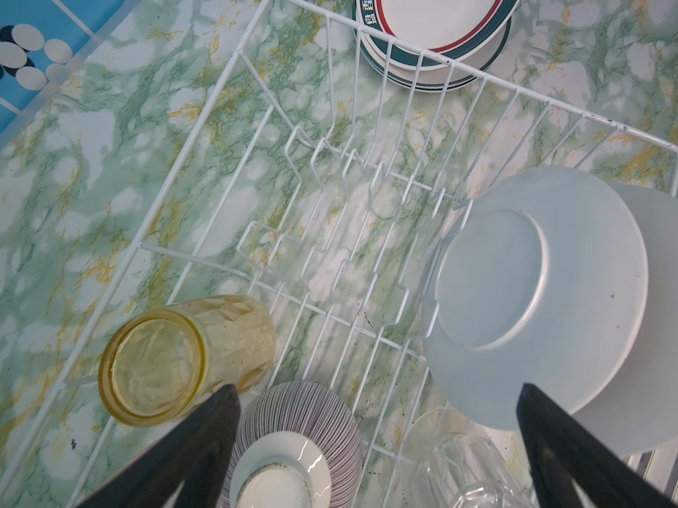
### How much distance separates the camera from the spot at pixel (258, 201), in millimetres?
318mm

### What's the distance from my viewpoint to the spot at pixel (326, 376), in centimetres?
29.0cm

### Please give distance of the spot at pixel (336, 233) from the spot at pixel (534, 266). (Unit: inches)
7.5in

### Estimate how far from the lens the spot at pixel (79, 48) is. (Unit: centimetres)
38.7cm

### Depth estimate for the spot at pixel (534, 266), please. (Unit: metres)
0.156m

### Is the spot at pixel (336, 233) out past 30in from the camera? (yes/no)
no

